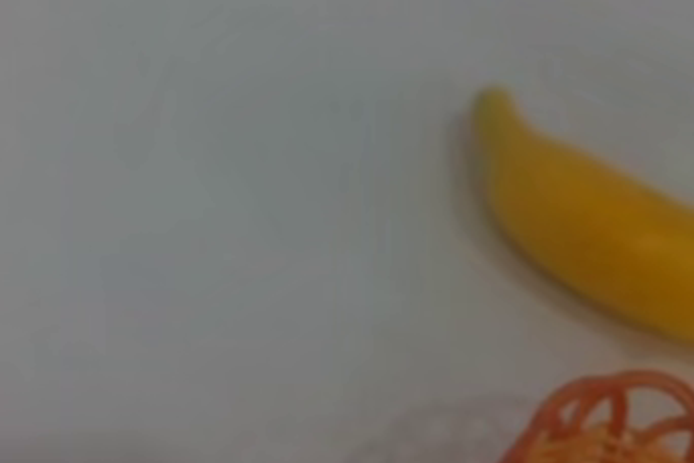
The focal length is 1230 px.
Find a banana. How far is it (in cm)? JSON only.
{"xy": [688, 273], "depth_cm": 37.0}
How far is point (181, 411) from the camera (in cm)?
32.4
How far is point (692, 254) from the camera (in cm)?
37.1
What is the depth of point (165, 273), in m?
0.355
